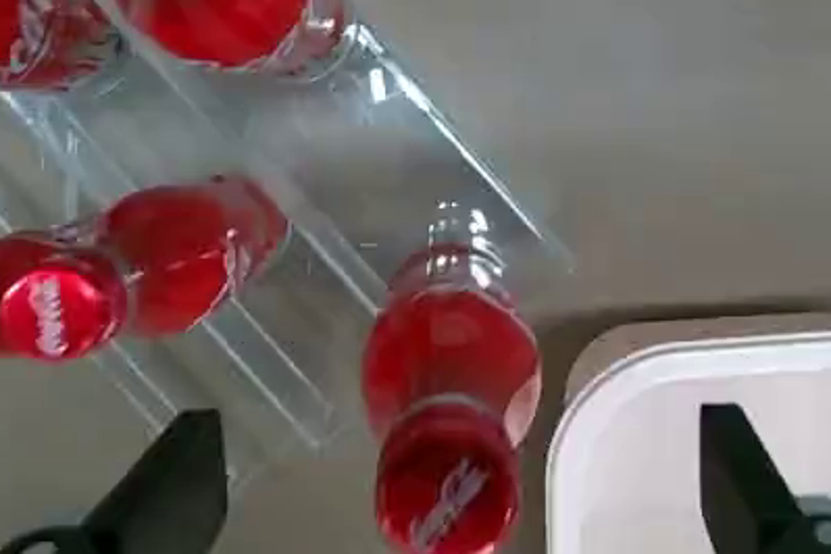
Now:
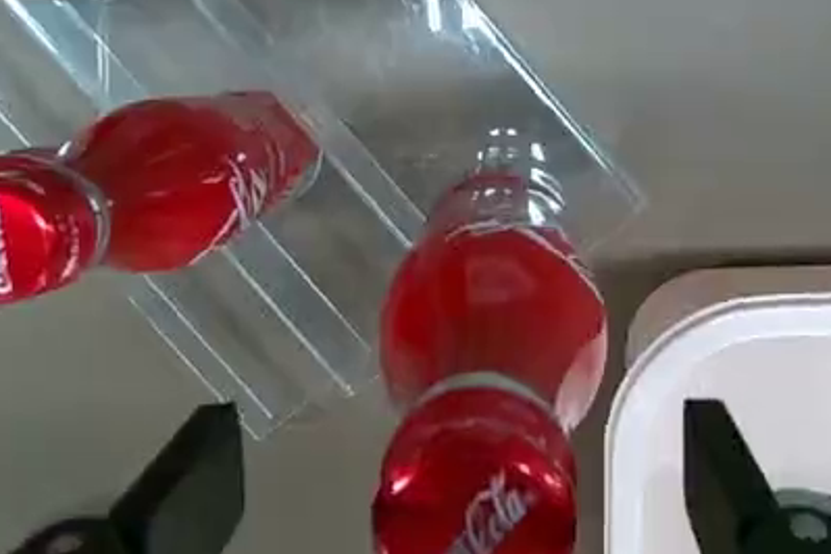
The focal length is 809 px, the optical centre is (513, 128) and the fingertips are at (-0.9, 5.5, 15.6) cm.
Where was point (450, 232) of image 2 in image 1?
[416, 293]
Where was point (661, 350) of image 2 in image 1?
[593, 390]
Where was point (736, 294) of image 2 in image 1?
[659, 342]
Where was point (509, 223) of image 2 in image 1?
[462, 285]
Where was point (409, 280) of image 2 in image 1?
[384, 331]
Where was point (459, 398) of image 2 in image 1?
[432, 411]
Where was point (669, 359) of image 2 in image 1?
[600, 397]
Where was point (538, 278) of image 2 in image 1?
[487, 327]
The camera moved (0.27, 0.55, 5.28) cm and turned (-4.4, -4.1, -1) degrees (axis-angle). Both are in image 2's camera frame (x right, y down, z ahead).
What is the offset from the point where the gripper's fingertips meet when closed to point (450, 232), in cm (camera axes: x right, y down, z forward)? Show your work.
Match in image 1: (416, 293)
Lens distortion: small
With the camera's turn undone = (416, 293) rotated by (4.4, 4.1, 1) degrees = (473, 227)
Disparity in x = 473 - 450 = 23 px
Pixels from centre = 473 - 513 = -40 px
Depth = (focal length × move right - pixels from centre × move ahead) / disparity = (809 × 0.27 - (-40) × 5.28) / 23 = (218.43 - (-211.2)) / 23 = 429.63 / 23 = 18.7 cm
Right of the camera = (x - centre x) × depth / focal length = (450 - 513) × 18.7 / 809 = -1.5 cm
Down from the camera = (y - centre y) × depth / focal length = (232 - 128) × 18.7 / 809 = 2.4 cm
From the fingertips = (right, down, depth) - fingertips = (-1.5, 2.4, 18.7) - (-0.9, 5.5, 15.6) = (-0.6, -3.1, 3.1) cm
Would closing now pinch that exact spot? no
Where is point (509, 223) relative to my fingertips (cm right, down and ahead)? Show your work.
Match in image 1: (462, 285)
Lens distortion: small
With the camera's turn undone = (462, 285) rotated by (4.4, 4.1, 1) degrees = (518, 221)
Disparity in x = 518 - 509 = 9 px, too small to triangulate
Depth by eye ≈ 18.8 cm
Right of the camera = (x - centre x) × depth / focal length = (509 - 513) × 18.8 / 809 = -0.1 cm
Down from the camera = (y - centre y) × depth / focal length = (223 - 128) × 18.8 / 809 = 2.2 cm
From the fingertips = (right, down, depth) - fingertips = (-0.1, 2.2, 18.8) - (-0.9, 5.5, 15.6) = (0.8, -3.3, 3.2) cm
Would closing now pinch that exact spot? no
